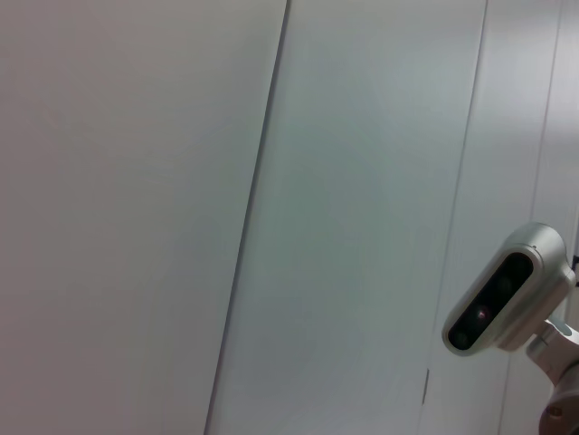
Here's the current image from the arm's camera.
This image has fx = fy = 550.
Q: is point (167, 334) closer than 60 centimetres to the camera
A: Yes
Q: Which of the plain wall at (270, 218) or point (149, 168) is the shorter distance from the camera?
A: Point (149, 168)
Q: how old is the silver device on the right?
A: Can't tell its age from the photo.
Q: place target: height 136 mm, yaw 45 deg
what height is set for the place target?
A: 136 mm
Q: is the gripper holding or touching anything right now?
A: No gripper fingers are in view, and I can't see anything being held or touched.
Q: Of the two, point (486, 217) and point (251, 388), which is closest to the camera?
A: Point (251, 388)
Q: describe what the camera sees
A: Mostly plain pale grey panels with thin seams running between them, tilted in the frame. At the lower right there's a rounded silver device with a dark oval front, attached to a jointed mount.
